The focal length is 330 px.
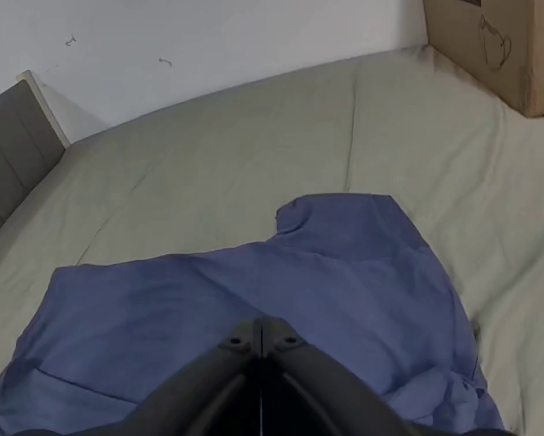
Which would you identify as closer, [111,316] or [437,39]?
[111,316]

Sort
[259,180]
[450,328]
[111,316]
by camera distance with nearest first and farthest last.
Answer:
1. [450,328]
2. [111,316]
3. [259,180]

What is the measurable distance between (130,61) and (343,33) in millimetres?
770

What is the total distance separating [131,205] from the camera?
0.67m

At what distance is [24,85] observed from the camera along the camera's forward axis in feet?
3.29

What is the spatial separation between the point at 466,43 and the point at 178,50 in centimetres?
92.3

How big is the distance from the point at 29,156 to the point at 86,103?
320 mm

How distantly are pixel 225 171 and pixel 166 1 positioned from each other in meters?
0.71

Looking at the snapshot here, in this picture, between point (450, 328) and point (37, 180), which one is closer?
point (450, 328)

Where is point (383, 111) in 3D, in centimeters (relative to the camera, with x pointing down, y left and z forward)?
(-23.5, -25.1, 68.6)

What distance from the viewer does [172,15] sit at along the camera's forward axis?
93.6cm

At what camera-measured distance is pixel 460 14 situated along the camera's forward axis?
0.67m

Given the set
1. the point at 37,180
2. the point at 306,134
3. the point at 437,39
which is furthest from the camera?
the point at 37,180

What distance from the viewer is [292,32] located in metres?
0.98

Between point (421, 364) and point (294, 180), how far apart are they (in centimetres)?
37.8

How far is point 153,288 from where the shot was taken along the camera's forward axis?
1.537 ft

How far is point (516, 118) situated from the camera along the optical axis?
535mm

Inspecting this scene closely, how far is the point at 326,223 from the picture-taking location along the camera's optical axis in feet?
1.52

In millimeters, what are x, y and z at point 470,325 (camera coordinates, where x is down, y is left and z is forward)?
(118, -210, 301)

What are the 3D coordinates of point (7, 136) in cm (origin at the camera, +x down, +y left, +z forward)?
(-27.1, 95.4, 91.1)

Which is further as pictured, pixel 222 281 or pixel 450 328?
pixel 222 281

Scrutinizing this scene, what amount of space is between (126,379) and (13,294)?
415 millimetres

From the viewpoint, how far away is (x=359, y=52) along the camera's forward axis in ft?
3.34
